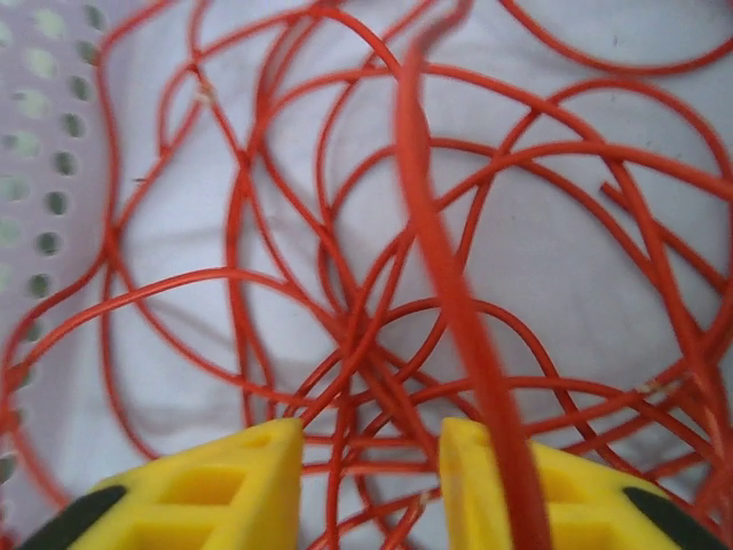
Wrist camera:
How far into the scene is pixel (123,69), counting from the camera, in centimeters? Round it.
Somewhere near 18 centimeters.
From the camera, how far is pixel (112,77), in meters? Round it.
It's about 0.17 meters away.
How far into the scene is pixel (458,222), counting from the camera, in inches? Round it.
Somewhere near 5 inches.
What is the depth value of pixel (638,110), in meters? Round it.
Roughly 0.13 meters.
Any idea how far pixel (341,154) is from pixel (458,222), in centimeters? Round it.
Approximately 5 centimeters.
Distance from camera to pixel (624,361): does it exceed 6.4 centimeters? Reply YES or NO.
YES.
